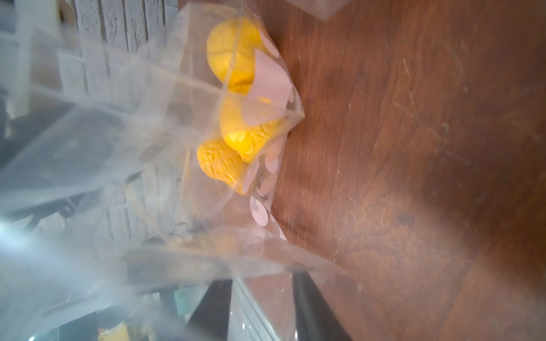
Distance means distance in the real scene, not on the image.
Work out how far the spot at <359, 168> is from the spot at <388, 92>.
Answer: Looks like 4.8 cm.
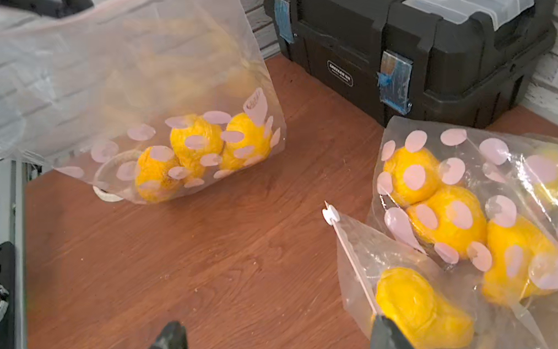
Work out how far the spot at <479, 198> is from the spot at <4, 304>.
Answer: Looks like 55.3 cm.
